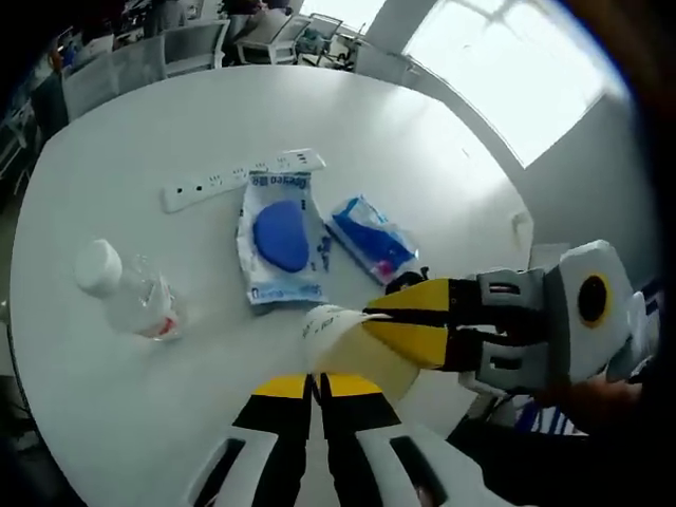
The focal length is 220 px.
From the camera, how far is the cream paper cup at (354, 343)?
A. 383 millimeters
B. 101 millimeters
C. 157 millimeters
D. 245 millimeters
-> B
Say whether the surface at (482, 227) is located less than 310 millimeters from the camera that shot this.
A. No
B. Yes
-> A
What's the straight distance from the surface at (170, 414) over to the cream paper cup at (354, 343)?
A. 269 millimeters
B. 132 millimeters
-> A
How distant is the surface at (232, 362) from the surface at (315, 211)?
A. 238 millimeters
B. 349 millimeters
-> A
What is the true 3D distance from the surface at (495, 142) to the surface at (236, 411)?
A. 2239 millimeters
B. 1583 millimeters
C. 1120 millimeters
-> A
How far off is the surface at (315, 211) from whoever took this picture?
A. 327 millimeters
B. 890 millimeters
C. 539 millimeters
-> A
